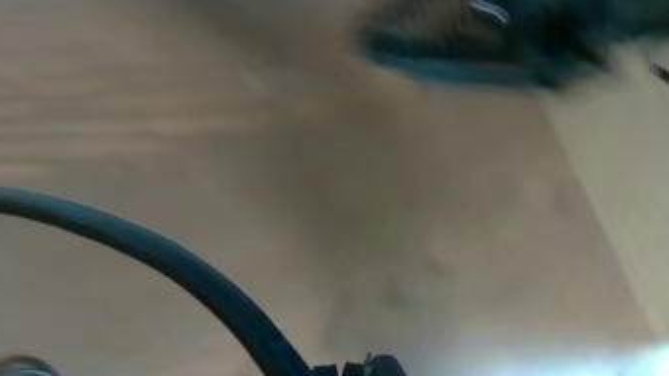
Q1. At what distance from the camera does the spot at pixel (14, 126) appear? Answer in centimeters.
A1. 46.0

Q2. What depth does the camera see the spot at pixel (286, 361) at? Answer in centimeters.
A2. 8.5

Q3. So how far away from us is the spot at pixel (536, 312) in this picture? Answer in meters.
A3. 0.790

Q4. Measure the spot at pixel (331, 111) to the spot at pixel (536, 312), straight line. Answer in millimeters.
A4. 362

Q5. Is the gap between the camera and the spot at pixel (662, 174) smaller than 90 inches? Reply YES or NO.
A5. YES

